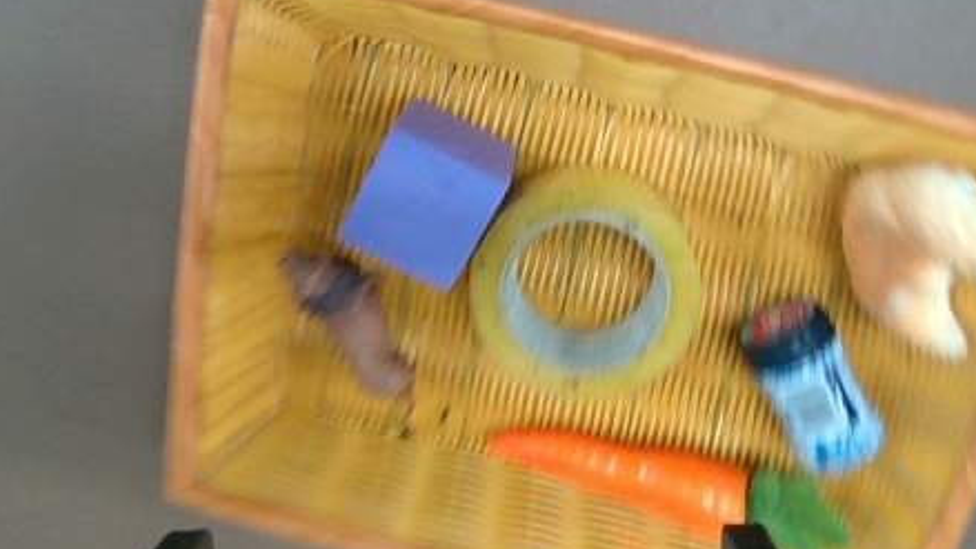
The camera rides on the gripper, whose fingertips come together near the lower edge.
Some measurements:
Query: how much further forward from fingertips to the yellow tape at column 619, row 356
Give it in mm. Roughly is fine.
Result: 267
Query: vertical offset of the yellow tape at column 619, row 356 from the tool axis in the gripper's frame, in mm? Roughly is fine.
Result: down by 37
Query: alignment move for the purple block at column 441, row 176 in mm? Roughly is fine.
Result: left by 26, up by 55
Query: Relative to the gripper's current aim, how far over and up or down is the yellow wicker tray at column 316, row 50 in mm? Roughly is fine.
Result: left by 91, up by 116
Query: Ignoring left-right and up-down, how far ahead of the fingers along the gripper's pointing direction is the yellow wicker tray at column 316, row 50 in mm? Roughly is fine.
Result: 280
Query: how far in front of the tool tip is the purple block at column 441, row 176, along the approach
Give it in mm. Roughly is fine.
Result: 232
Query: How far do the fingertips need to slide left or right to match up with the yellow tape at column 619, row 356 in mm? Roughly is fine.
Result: right by 59
